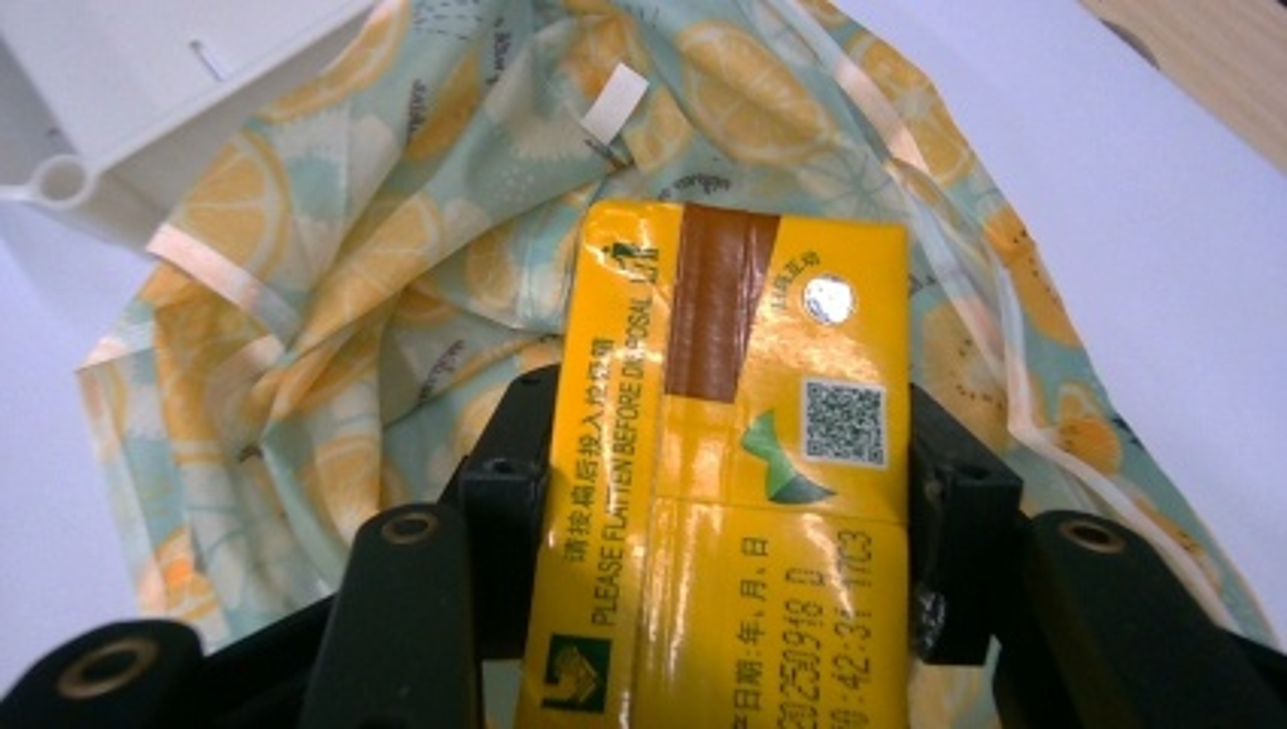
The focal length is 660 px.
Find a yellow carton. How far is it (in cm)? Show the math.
Position in the image: (720, 599)
Edge pixels: (553, 466), (906, 466)
Span in pixels = 906 - 553 = 353 px
True span: about 4.1 cm
Distance from the camera = focal length * true span / span in pixels = 660 * 4.1 / 353 = 7.7 cm
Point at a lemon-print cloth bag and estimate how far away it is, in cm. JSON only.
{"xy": [347, 308], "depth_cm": 16.4}
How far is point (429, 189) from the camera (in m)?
0.169
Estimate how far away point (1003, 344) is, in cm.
18.5
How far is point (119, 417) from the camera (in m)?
0.191
